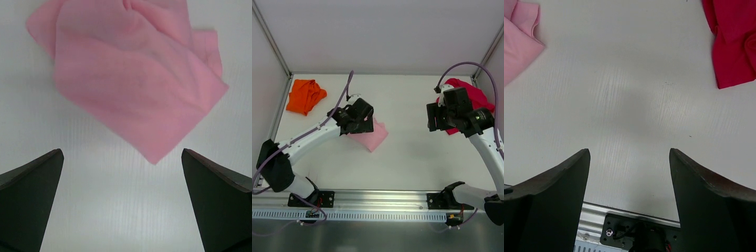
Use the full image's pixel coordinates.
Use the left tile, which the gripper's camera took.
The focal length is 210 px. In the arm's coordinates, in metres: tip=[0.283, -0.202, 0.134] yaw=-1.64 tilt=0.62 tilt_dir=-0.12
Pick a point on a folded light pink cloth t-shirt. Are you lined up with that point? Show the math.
Folded light pink cloth t-shirt: at (133, 78)
Going straight down, the gripper lands at: (118, 116)
Offset right in the image ≈ 0.020 m
Offset up in the image ≈ 0.049 m
Image right, in the arm's axes = (cos(yaw), sin(yaw)) = (cos(-1.64), sin(-1.64)) = (-0.069, -0.998)
Image up, in the arm's axes = (-sin(yaw), cos(yaw)) = (0.998, -0.069)
Move = offset right × image right + offset up × image up = 0.020 × (-0.069, -0.998) + 0.049 × (0.998, -0.069) = (0.048, -0.023) m
New position = tip + move = (0.283, -0.202) + (0.048, -0.023) = (0.331, -0.225) m
Length of the move = √(0.048² + (-0.023)²) = 0.053 m
Lined up (within 0.02 m)? 0.053 ≥ 0.02, so no
